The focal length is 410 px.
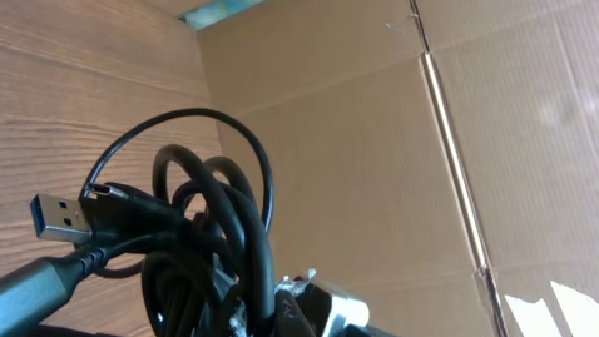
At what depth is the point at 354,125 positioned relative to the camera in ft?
2.516

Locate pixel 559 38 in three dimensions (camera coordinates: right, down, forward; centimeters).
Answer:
(40.0, -20.2, 65.3)

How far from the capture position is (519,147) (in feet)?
2.207

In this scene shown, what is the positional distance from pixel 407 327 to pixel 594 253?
1.013ft

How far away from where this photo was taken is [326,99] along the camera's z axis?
2.576ft

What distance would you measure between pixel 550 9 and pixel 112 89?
690 mm

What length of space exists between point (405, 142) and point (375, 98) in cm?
9.6

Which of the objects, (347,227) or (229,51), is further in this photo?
(229,51)

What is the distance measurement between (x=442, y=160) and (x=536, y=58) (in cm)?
21.2

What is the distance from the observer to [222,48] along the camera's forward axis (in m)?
0.866

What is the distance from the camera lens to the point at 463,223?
27.71 inches

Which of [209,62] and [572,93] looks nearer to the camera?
[572,93]

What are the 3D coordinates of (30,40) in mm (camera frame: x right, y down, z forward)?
(-338, -161, 483)

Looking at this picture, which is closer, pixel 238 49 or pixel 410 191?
pixel 410 191

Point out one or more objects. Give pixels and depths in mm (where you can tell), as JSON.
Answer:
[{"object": "cardboard wall", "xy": [392, 100], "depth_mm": 742}, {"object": "silvery USB plug", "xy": [54, 216]}]

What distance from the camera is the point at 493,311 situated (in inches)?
27.17

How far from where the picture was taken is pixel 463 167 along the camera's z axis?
0.703m

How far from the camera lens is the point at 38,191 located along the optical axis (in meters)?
0.445
